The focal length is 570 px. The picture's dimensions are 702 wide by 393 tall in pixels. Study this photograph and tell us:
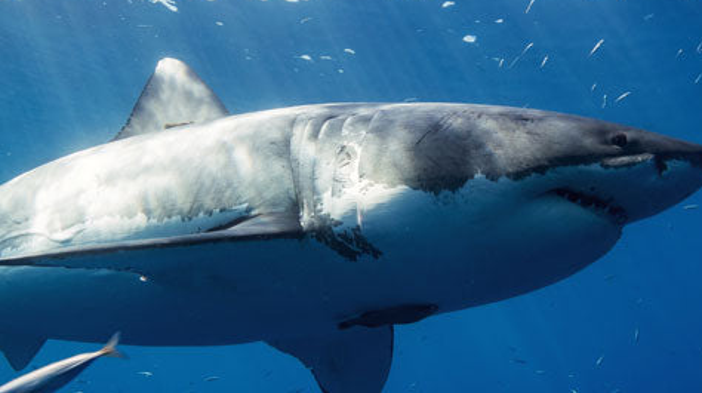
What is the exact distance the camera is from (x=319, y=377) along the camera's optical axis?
13.8 feet

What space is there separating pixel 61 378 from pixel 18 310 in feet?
1.70

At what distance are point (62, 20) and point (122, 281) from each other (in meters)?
20.4

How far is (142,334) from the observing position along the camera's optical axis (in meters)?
3.47

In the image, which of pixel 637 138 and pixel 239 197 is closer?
pixel 637 138

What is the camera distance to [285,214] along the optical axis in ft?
8.12

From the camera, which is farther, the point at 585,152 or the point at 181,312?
the point at 181,312

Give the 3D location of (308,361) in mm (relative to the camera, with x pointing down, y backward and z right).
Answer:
(1248, -4224, -318)

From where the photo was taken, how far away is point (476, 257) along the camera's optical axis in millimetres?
2217

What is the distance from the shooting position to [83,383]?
2211 cm

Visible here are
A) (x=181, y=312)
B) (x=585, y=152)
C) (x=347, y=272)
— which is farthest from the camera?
(x=181, y=312)

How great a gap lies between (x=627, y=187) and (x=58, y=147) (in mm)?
32434

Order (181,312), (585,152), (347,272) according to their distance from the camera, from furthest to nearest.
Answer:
(181,312), (347,272), (585,152)

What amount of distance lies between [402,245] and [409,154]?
1.17 ft

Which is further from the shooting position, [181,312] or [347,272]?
[181,312]

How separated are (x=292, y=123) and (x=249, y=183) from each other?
41cm

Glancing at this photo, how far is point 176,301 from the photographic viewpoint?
9.42 ft

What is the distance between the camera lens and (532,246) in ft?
7.07

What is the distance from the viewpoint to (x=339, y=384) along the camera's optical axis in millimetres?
4131

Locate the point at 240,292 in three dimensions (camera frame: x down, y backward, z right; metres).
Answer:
(0.46, -2.70, -0.53)

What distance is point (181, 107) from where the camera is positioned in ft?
14.2

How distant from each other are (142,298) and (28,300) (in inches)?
39.4

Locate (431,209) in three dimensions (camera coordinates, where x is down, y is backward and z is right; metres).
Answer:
(0.05, -2.15, 0.31)
